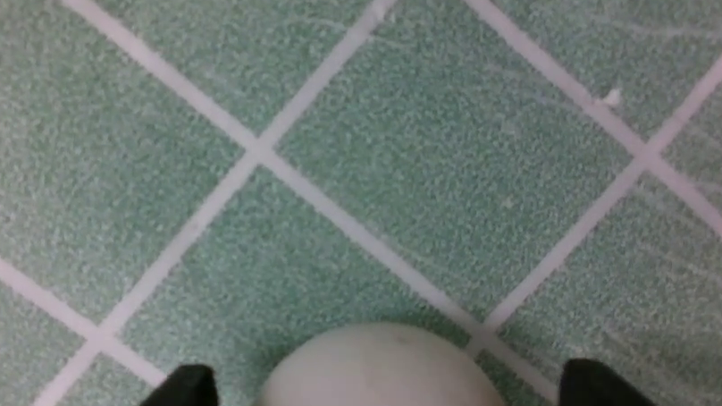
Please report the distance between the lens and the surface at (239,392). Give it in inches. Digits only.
5.3

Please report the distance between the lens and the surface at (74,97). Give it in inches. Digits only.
4.9

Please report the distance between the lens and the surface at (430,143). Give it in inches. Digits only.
5.2

